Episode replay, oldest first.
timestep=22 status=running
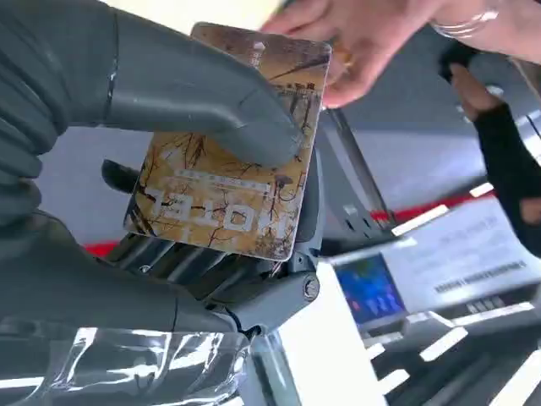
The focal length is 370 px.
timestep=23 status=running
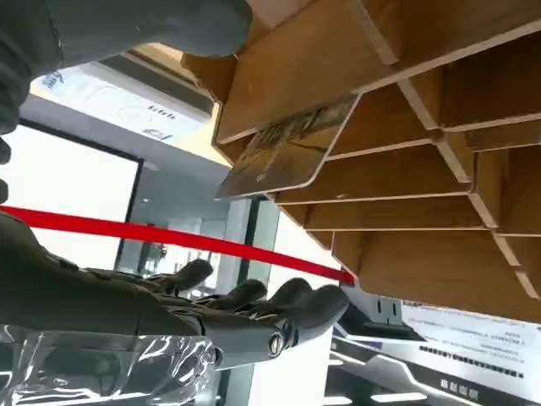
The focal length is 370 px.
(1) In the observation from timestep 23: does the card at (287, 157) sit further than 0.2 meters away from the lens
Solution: No
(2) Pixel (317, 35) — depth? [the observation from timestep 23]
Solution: 0.15 meters from the camera.
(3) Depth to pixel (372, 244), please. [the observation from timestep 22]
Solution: The camera is 1.28 meters from pixel (372, 244).
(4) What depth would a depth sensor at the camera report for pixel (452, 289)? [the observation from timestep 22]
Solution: 6.79 meters from the camera.
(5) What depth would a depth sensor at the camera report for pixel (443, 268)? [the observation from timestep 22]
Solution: Around 6.88 meters.
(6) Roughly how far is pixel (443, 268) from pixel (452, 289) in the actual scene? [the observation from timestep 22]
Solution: Around 0.43 meters, point to point.
